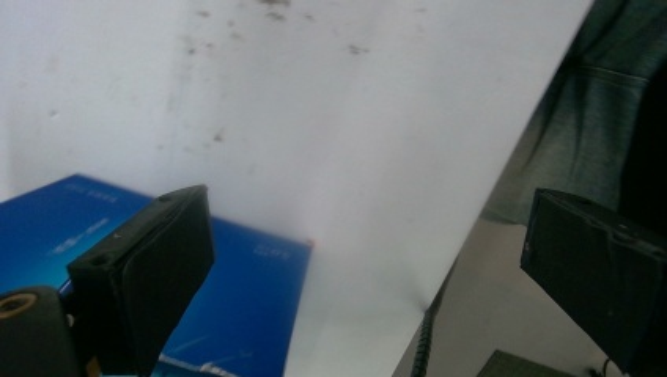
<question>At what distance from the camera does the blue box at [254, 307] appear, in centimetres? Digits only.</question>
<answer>25</answer>
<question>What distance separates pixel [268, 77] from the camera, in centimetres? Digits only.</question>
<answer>29</answer>
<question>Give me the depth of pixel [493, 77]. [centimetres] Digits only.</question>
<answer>28</answer>
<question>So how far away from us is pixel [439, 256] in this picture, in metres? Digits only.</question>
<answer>0.35</answer>
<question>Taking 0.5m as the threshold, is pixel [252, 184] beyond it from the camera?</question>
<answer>No.</answer>
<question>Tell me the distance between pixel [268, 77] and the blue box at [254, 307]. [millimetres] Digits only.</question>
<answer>187</answer>
